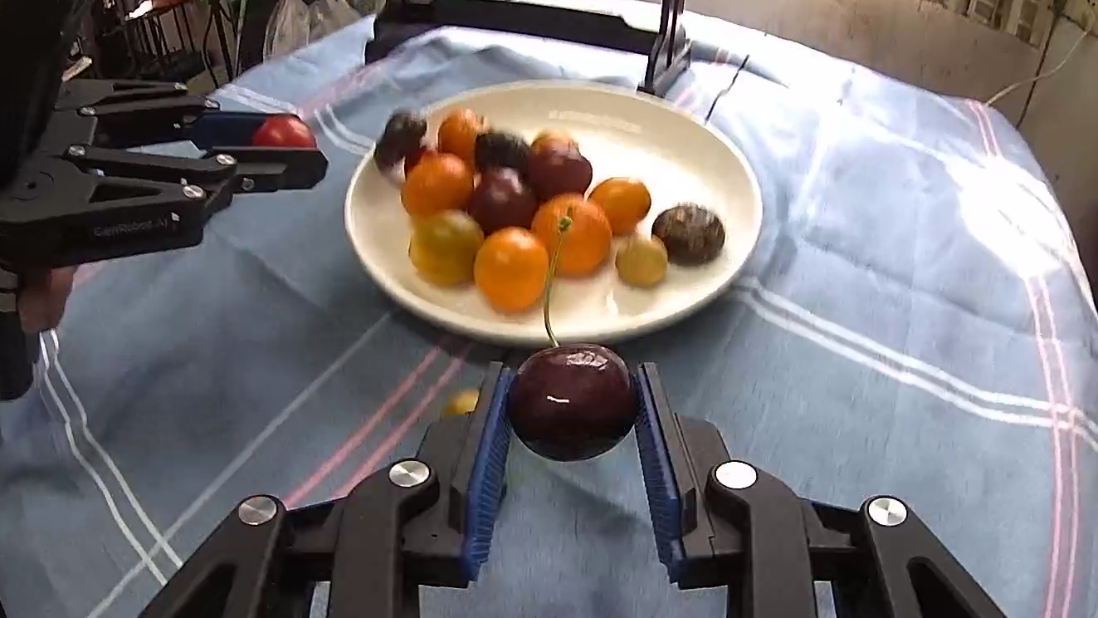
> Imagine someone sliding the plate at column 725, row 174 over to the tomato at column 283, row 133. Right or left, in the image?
left
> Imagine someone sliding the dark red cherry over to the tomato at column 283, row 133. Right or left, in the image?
left
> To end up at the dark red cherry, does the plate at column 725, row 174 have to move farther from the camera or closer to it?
closer
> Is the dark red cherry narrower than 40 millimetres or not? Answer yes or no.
Yes.
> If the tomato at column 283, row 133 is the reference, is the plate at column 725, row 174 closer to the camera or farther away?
farther
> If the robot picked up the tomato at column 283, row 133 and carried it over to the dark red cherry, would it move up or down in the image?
down
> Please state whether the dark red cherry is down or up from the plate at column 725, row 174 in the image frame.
down
